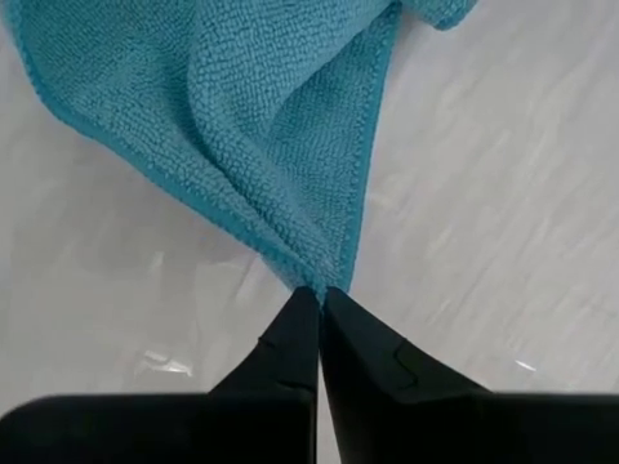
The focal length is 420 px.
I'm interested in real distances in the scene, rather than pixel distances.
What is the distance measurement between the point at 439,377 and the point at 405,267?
13.2 centimetres

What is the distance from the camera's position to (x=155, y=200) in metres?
0.157

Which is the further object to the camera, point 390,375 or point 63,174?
point 63,174

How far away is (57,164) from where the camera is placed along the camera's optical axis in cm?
14.5

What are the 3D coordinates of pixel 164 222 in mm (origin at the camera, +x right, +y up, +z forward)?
(-57, 4, 160)

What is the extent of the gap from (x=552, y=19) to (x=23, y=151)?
21.9cm

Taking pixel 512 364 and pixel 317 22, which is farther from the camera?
pixel 512 364

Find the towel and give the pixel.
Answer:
(316, 273)

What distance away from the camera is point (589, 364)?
0.237m

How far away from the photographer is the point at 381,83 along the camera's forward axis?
0.159 meters

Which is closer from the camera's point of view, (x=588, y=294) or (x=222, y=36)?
(x=222, y=36)

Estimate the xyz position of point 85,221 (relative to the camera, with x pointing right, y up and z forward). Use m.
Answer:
(-0.084, 0.004, 0.152)

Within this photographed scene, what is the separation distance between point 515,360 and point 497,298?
0.038m

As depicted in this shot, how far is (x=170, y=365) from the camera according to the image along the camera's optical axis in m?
0.174

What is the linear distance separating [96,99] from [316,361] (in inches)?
4.38

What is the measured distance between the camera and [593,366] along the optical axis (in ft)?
0.782

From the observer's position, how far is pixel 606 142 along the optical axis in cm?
20.8

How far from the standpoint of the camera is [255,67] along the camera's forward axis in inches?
5.14
